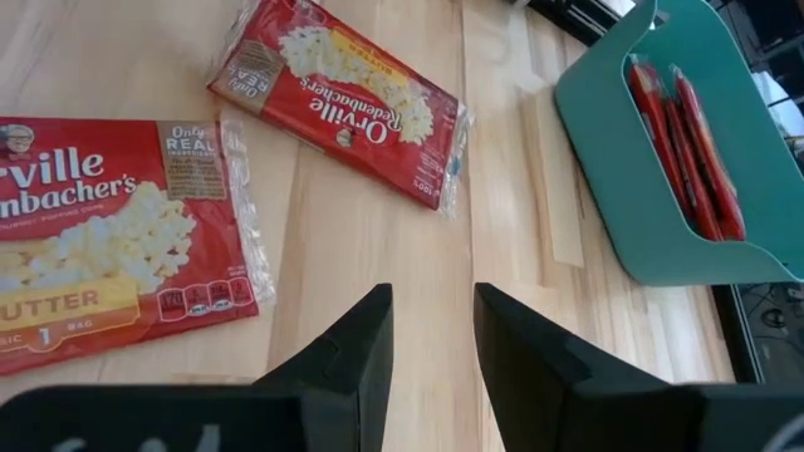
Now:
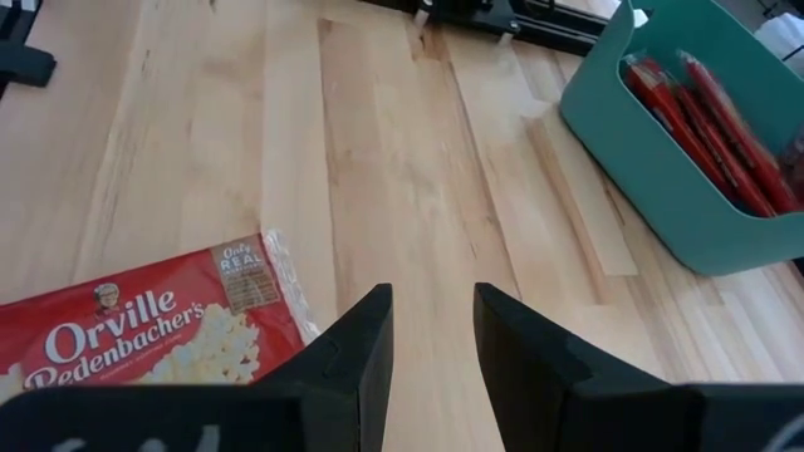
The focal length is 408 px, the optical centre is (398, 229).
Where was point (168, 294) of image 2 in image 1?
[97, 157]
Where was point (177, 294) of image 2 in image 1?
[107, 160]
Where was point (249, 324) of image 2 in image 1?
[186, 214]
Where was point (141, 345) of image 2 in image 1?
[50, 205]
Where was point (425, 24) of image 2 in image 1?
out of view
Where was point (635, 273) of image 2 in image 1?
[581, 265]
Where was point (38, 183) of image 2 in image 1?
out of view
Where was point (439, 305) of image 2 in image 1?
[391, 248]
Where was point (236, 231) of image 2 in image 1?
[191, 114]
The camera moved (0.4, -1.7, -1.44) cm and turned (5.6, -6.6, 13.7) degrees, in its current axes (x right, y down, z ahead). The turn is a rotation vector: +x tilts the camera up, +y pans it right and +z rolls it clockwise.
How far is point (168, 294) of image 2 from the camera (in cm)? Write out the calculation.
Same point in image 1: (97, 157)
Lens distortion: small
Without the rotation = (97, 157) rotated by (-5.6, 6.6, -13.7) degrees = (162, 263)
Shift in y = 263 − 294 = -31 px
Pixels from centre = 263 − 229 = 34 px
Depth = (focal length × move down − pixels from centre × move ahead) / shift = (408 × (-1.7) − 34 × (-1.44)) / (-31) = (-693.6 − (-48.96)) / (-31) = -644.64 / (-31) = 20.8 cm
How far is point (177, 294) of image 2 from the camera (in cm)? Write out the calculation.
Same point in image 1: (107, 160)
Lens distortion: small
Without the rotation = (107, 160) rotated by (-5.6, 6.6, -13.7) degrees = (171, 264)
Shift in y = 264 − 294 = -30 px
Pixels from centre = 264 − 229 = 35 px
Depth = (focal length × move down − pixels from centre × move ahead) / shift = (408 × (-1.7) − 35 × (-1.44)) / (-30) = (-693.6 − (-50.4)) / (-30) = -643.2 / (-30) = 21.4 cm
